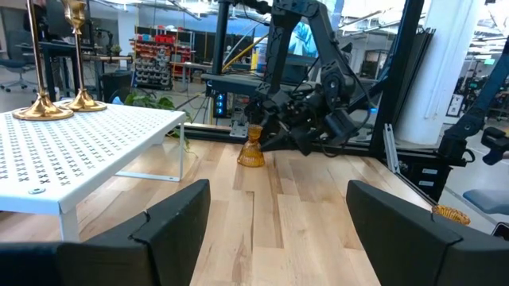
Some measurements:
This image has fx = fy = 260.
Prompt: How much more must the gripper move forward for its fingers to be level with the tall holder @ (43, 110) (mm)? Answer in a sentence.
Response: The approach-axis offset between the TCP and the tall holder @ (43, 110) is 284 mm.

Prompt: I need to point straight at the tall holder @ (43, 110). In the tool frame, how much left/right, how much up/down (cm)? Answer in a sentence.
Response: In the end effector's frame, pointing the fingers straight at the tall holder @ (43, 110) calls for a shift of 33.5 cm to the left and 2.7 cm down.

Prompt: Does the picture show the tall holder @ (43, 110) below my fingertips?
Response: No.

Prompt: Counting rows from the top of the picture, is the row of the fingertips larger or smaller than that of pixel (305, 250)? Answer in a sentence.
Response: The row number is smaller for the fingertips.

